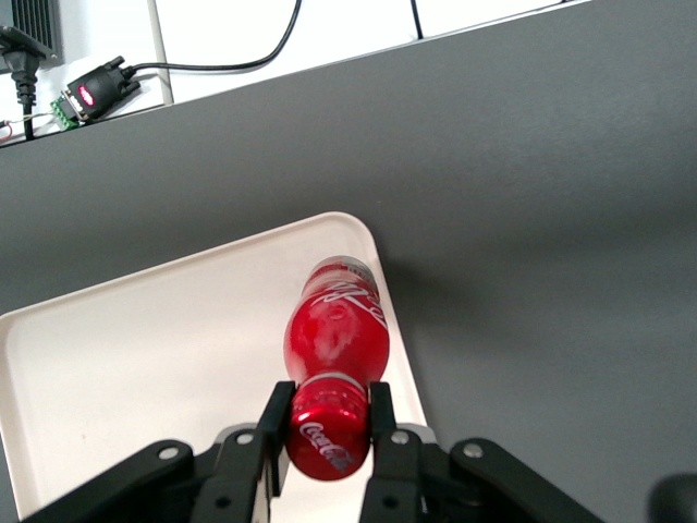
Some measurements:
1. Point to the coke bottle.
(335, 339)
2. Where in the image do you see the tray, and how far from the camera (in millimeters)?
(143, 348), 371 millimetres
